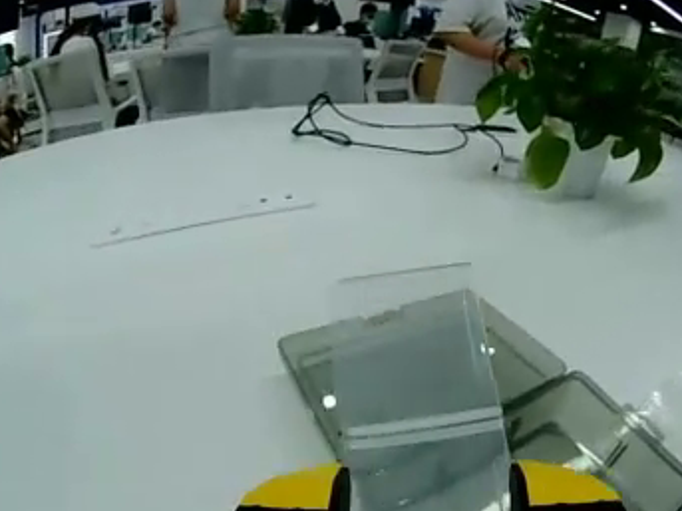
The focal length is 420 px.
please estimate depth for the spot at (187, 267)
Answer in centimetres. approximately 40.5 cm
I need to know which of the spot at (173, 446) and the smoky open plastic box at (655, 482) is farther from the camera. the spot at (173, 446)
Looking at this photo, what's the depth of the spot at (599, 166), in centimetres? approximately 60.0 cm
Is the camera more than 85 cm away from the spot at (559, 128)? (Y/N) N
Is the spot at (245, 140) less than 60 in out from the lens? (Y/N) Y
